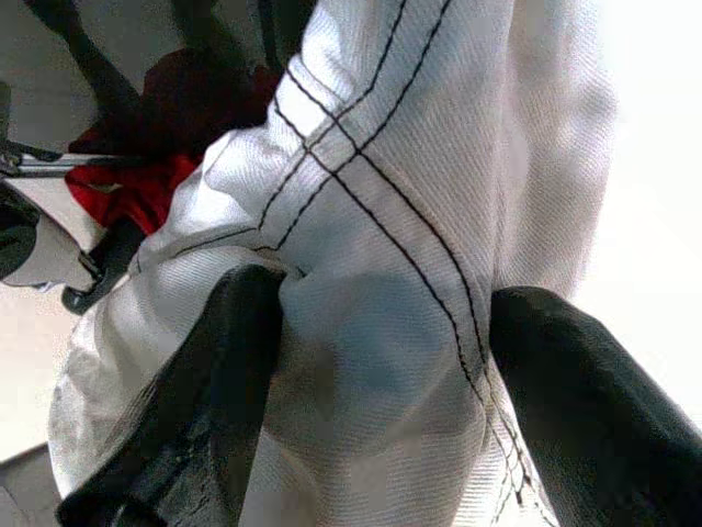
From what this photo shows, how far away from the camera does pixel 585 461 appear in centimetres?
6.7

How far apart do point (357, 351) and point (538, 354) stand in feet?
0.107

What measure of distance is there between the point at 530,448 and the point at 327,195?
62mm

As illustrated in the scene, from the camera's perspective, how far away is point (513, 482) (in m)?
0.101

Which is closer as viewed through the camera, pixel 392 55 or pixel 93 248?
pixel 392 55

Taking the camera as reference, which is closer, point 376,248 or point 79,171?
point 376,248

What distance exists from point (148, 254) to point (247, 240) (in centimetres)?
5.2

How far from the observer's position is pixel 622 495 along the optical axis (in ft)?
0.196

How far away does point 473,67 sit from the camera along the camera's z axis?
7.5 centimetres

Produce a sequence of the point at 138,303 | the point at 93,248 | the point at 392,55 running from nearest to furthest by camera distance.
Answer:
the point at 392,55, the point at 138,303, the point at 93,248

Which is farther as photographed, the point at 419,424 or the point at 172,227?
the point at 172,227

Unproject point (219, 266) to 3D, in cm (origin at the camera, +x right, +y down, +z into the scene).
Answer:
(-3.3, 0.3, 11.2)

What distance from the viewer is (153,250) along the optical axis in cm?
13.9

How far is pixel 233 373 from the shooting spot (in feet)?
0.227

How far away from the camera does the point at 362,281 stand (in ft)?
0.267

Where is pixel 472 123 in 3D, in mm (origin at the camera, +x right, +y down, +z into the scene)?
(21, -23, 78)

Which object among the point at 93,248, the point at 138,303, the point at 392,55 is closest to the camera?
the point at 392,55

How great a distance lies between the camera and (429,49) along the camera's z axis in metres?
0.072

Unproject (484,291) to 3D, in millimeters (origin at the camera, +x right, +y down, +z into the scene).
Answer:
(26, 7, 87)

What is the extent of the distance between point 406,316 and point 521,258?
4.0 centimetres

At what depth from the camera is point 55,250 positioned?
507 millimetres
